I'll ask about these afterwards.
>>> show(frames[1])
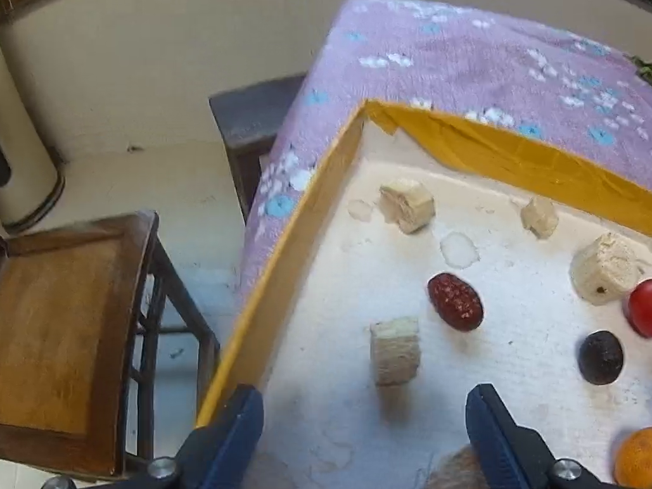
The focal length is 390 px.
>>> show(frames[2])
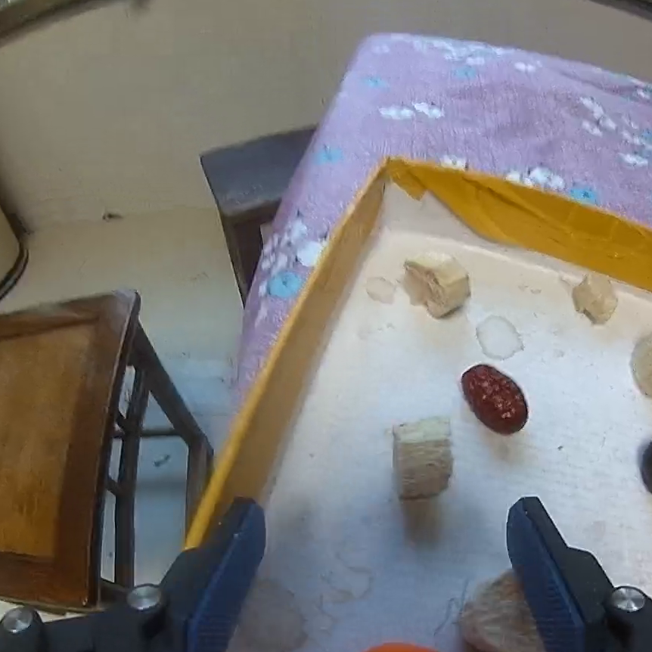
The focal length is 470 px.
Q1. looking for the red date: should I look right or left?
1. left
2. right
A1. 2

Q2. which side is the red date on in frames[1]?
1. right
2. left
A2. 1

